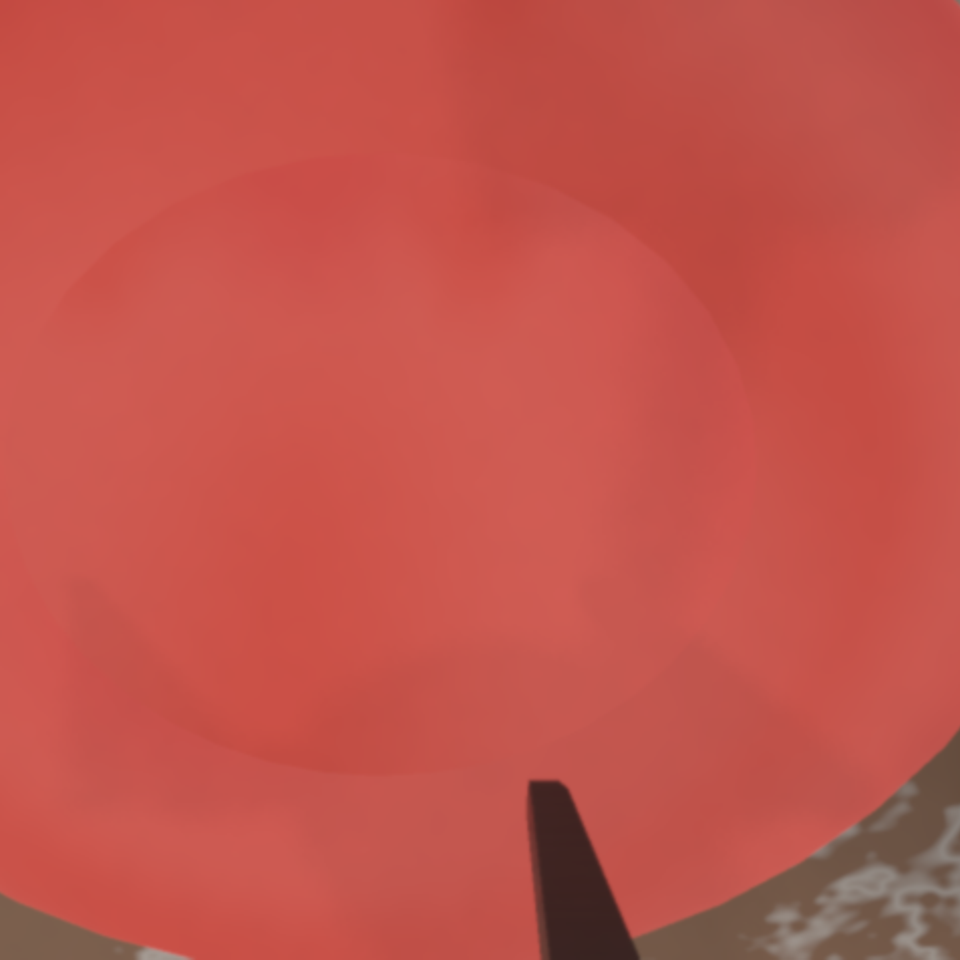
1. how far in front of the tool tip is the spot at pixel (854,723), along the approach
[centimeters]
Projected onto the approach axis, the distance from the fingertips to the spot at pixel (854,723) comes to 6 centimeters.
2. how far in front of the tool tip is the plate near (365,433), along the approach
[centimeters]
Projected onto the approach axis, the distance from the fingertips to the plate near (365,433) comes to 7 centimeters.
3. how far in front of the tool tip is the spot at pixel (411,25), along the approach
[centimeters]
Projected onto the approach axis, the distance from the fingertips to the spot at pixel (411,25) comes to 6 centimeters.
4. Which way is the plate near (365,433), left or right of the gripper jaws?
To grasp the plate near (365,433), the jaws have to slide right.
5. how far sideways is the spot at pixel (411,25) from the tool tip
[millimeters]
For the fingers to line up with the spot at pixel (411,25), the hand should shift 28 millimeters to the right.
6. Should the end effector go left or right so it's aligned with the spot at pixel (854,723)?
The lateral correction needed for the spot at pixel (854,723) is to the right.
